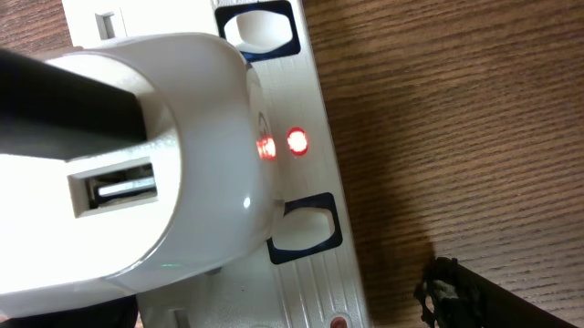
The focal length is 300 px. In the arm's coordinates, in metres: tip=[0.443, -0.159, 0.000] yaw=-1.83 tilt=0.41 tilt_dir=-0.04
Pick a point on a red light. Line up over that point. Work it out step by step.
Red light: pixel (297, 136)
Where the gripper would land: (288, 271)
Offset right in the image ≈ 0.003 m
Offset up in the image ≈ 0.043 m
Image right, in the arm's axes = (cos(yaw), sin(yaw)) = (cos(-1.83), sin(-1.83)) = (-0.256, -0.967)
Image up, in the arm's axes = (-sin(yaw), cos(yaw)) = (0.967, -0.256)
Move = offset right × image right + offset up × image up = 0.003 × (-0.256, -0.967) + 0.043 × (0.967, -0.256) = (0.041, -0.014) m
New position = tip + move = (0.443, -0.159) + (0.041, -0.014) = (0.484, -0.173) m
Length of the move = √(0.041² + (-0.014)²) = 0.043 m
Lined up already (within 0.02 m)? 0.043 ≥ 0.02, so no
